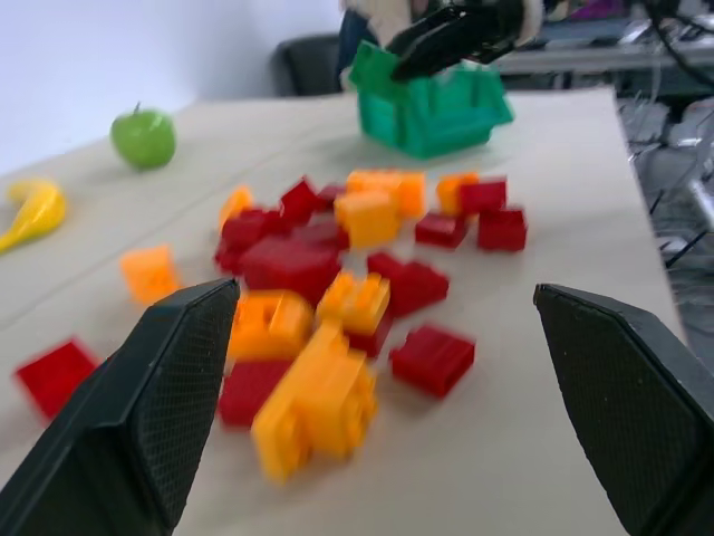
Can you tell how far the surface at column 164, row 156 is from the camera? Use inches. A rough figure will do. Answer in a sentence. The distance from the camera to the surface at column 164, row 156 is 23 inches.
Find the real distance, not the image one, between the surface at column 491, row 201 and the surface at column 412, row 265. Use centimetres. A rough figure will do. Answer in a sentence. Going straight from the surface at column 491, row 201 to the surface at column 412, row 265 covers 9 centimetres.
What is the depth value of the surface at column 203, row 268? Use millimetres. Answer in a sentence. From the lens, the surface at column 203, row 268 is about 335 millimetres away.
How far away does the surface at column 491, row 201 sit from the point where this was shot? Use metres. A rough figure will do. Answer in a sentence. The surface at column 491, row 201 lies at roughly 0.32 metres from the camera.
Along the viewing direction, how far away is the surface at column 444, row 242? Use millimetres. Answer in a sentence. Measured from the camera, the surface at column 444, row 242 is 319 millimetres away.
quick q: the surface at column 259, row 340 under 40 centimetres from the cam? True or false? True.
